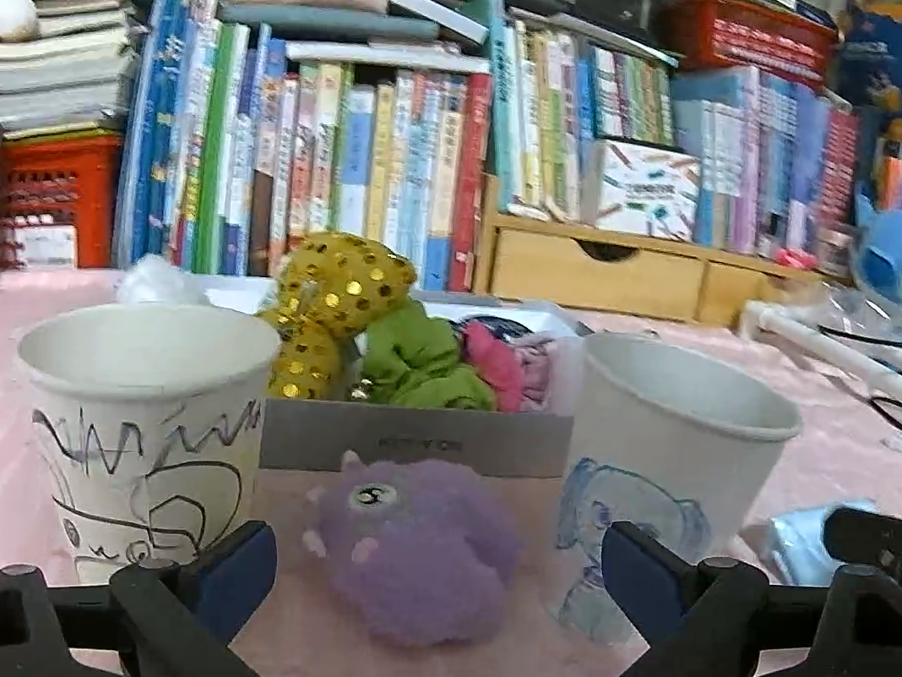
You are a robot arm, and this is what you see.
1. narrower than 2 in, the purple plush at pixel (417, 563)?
no
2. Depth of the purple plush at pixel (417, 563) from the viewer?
roughly 180 mm
